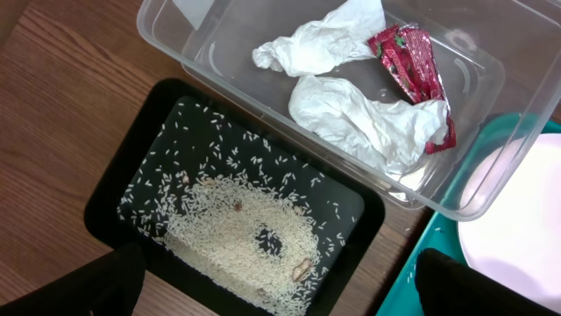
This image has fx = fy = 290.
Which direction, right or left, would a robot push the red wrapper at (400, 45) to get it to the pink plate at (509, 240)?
right
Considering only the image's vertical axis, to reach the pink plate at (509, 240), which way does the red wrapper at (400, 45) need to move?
down
